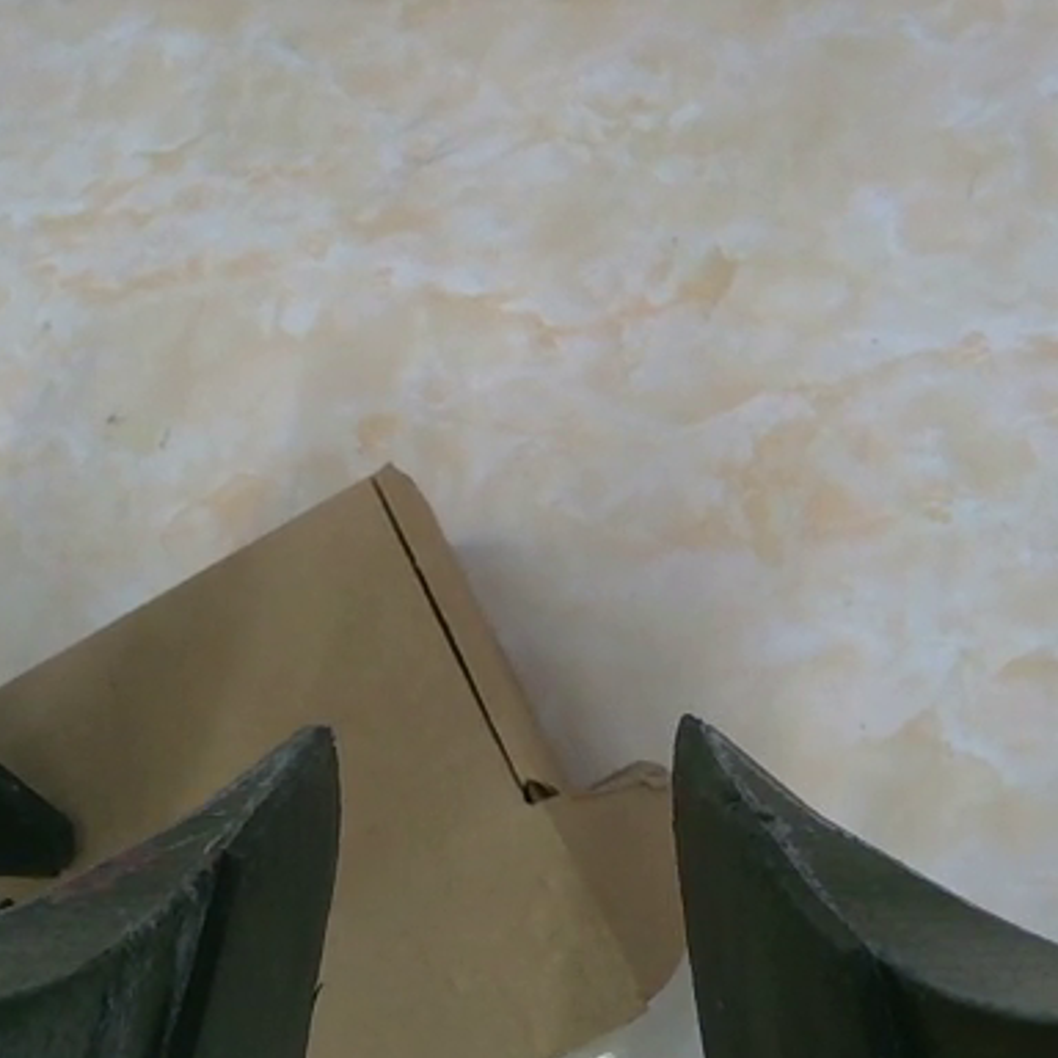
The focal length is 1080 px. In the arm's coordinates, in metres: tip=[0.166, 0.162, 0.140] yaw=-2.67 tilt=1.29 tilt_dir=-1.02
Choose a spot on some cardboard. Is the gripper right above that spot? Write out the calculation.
Cardboard: pixel (508, 907)
Where the gripper would land: (617, 857)
Offset right in the picture ≈ -0.022 m
Offset up in the picture ≈ -0.011 m
Picture right, in the arm's axes = (cos(yaw), sin(yaw)) = (cos(-2.67), sin(-2.67)) = (-0.891, -0.454)
Picture up, in the arm's axes = (-sin(yaw), cos(yaw)) = (0.454, -0.891)
Move = offset right * picture right + offset up * picture up = -0.022 * (-0.891, -0.454) + (-0.011) * (0.454, -0.891) = (0.015, 0.020) m
Target = tip + move = (0.166, 0.162) + (0.015, 0.020) = (0.181, 0.182) m
Length of the move = sqrt(0.015^2 + 0.020^2) = 0.025 m
Lined up (within 0.02 m)? 0.025 >= 0.02, so no
